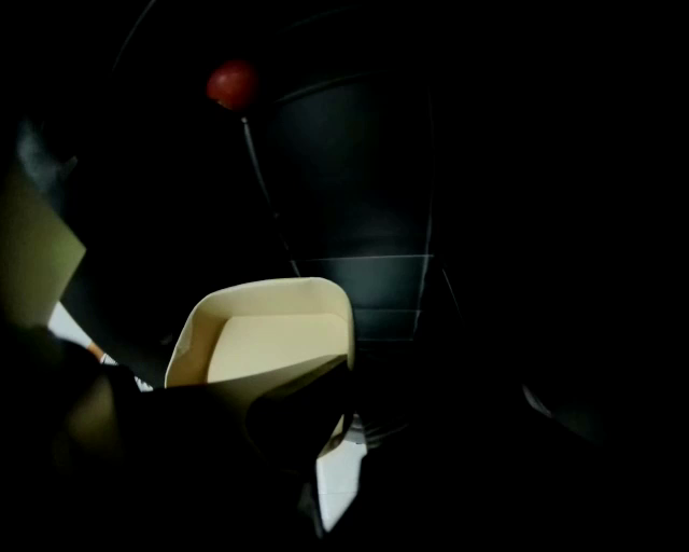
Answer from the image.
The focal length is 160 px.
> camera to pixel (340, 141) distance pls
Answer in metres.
0.190 m.
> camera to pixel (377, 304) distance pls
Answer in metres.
0.356 m.
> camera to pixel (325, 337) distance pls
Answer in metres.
0.140 m.
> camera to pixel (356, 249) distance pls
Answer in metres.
0.289 m.
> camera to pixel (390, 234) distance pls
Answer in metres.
0.259 m.
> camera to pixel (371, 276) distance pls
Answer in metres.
0.317 m.
